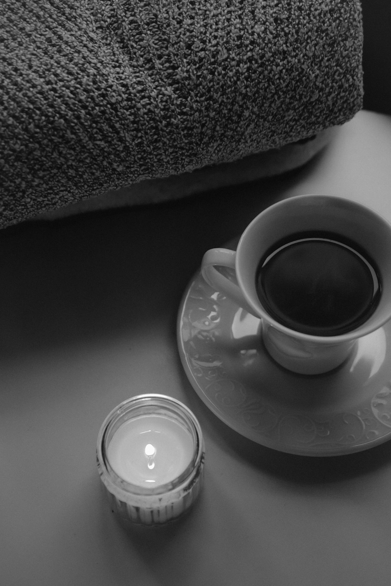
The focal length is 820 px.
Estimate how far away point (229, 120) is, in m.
0.480
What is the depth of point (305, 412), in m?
0.462
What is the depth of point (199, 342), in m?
0.487
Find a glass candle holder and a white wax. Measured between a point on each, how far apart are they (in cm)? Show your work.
Glass candle holder: at (151, 459), depth ≈ 44.6 cm
White wax: at (150, 451), depth ≈ 44.9 cm
Gap across the image ≈ 0.4 cm
Depth gap = 44.9 - 44.6 = 0.3 cm
Straight-line distance = √(gap across the image² + depth gap²) = √(0.4² + 0.3²) = 0.5 cm
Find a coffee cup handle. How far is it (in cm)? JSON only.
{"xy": [220, 278], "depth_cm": 46.7}
